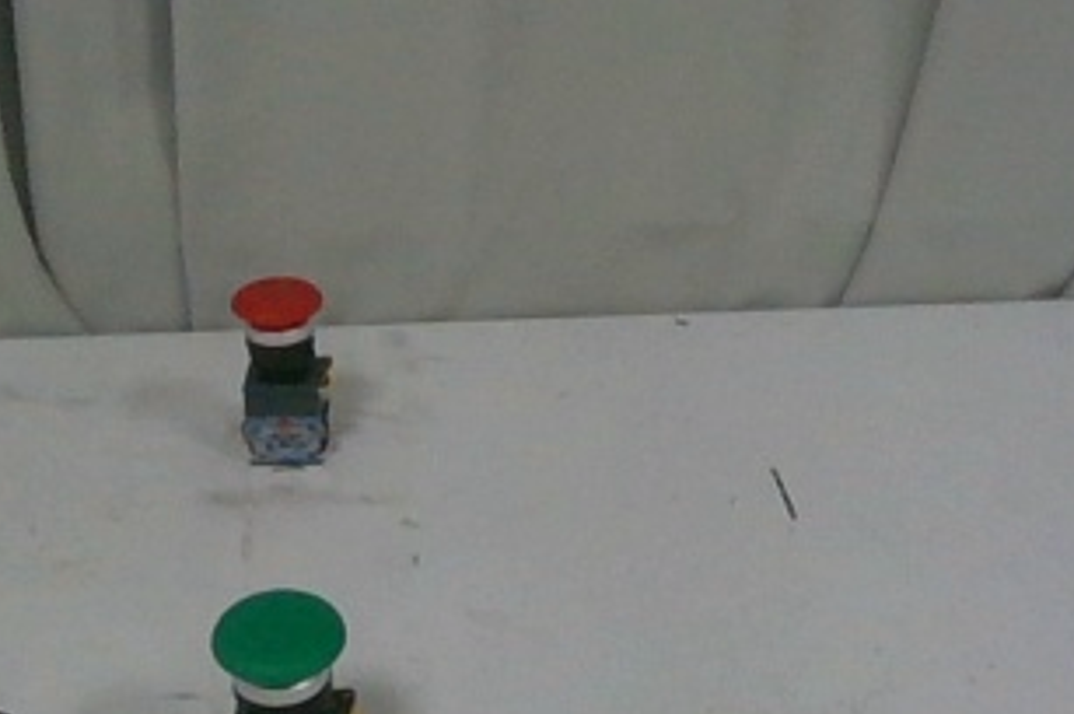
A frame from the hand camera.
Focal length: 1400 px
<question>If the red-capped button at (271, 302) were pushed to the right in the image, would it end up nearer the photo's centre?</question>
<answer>Yes.</answer>
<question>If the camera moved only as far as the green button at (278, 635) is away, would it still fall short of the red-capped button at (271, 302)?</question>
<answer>Yes.</answer>
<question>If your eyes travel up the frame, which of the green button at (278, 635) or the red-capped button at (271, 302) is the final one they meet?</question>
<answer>The red-capped button.</answer>
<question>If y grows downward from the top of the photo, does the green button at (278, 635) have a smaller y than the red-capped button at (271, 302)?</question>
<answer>No.</answer>
